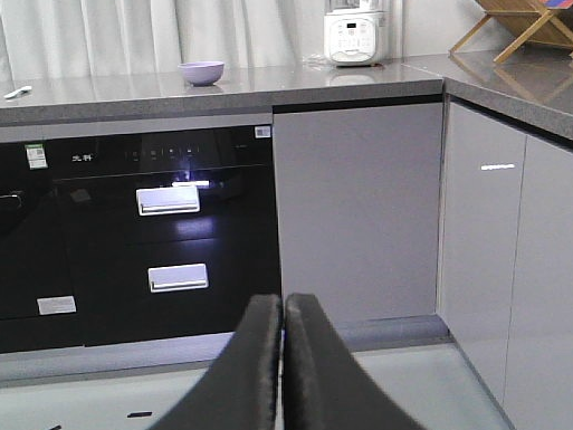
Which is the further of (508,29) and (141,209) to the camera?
(508,29)

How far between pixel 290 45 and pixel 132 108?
2.613 feet

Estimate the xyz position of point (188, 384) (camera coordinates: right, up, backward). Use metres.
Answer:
(-0.285, -0.494, -1.637)

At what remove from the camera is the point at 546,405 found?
3.488 feet

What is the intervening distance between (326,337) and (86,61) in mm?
2074

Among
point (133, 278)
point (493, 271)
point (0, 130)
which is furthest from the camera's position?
point (133, 278)

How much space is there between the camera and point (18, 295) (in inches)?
61.53

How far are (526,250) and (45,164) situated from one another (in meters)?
1.16

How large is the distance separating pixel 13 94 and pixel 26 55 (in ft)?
1.50

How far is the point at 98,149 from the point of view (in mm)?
1436

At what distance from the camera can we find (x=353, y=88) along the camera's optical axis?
141.9cm

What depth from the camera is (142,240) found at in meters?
1.54

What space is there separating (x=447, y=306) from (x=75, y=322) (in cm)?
106.4

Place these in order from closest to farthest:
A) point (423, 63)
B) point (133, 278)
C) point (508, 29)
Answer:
1. point (133, 278)
2. point (423, 63)
3. point (508, 29)

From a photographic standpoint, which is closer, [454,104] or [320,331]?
[320,331]

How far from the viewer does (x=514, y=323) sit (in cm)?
117.0

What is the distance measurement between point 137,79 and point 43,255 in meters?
0.62

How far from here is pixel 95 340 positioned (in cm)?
164.3

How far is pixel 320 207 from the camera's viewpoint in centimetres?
154.6

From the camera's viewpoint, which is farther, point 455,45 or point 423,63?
point 455,45

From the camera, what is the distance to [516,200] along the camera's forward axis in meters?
1.11

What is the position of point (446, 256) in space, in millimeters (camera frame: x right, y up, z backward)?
(447, -115, -1563)

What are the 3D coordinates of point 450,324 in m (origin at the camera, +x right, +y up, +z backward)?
(0.461, -0.308, -1.580)
